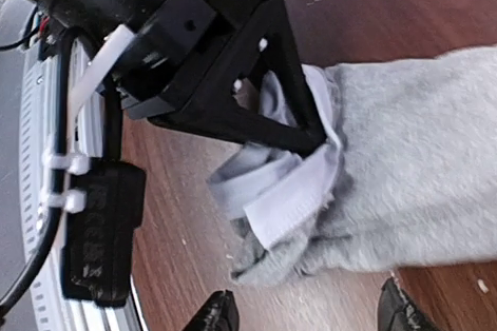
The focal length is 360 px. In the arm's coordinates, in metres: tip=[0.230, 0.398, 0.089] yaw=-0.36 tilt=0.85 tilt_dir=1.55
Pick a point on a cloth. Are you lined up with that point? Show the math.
Cloth: at (481, 153)
Going straight down, the gripper lands at: (363, 283)
Offset right in the picture ≈ 0.061 m
Offset up in the picture ≈ 0.055 m
Picture right, in the arm's axes = (cos(yaw), sin(yaw)) = (cos(-0.36), sin(-0.36)) = (0.936, -0.352)
Picture up, in the arm's axes = (-sin(yaw), cos(yaw)) = (0.352, 0.936)
Move = offset right × picture right + offset up × picture up = 0.061 × (0.936, -0.352) + 0.055 × (0.352, 0.936) = (0.076, 0.030) m
Goal = tip + move = (0.230, 0.398) + (0.076, 0.030) = (0.306, 0.428) m
Length of the move = √(0.076² + 0.030²) = 0.082 m
Lined up (within 0.02 m)? 0.082 ≥ 0.02, so no
